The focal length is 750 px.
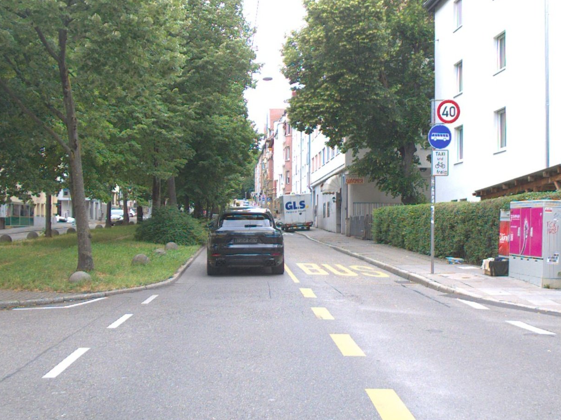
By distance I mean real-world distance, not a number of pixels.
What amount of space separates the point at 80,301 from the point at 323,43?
24.2 m

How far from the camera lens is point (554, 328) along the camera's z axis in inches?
431

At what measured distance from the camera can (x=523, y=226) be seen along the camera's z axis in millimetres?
17173

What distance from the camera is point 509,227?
60.7ft

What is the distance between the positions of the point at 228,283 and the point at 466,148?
18116 mm

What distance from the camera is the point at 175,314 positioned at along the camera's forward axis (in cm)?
1136

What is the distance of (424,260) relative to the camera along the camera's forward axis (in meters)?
23.7

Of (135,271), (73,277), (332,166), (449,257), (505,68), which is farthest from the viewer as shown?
(332,166)

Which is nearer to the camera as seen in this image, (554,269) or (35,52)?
(554,269)

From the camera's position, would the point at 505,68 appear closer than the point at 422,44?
Yes

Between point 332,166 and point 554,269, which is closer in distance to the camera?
point 554,269

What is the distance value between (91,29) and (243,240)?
21.6 feet

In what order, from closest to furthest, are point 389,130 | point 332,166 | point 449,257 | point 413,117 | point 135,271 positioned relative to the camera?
point 135,271 → point 449,257 → point 413,117 → point 389,130 → point 332,166

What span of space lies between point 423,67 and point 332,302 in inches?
1407

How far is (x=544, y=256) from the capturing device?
624 inches

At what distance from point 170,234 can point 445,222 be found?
37.1 ft

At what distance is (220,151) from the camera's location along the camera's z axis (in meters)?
49.6

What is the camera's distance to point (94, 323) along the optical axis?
10379 mm

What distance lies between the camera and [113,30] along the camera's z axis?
42.0 feet

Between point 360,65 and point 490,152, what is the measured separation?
32.4ft

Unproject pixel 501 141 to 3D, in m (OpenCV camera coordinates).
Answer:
(8.55, -2.53, 28.86)

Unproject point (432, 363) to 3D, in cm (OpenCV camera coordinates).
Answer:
(157, 151, 772)

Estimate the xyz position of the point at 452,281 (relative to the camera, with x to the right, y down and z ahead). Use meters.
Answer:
(3.92, 1.56, 16.98)
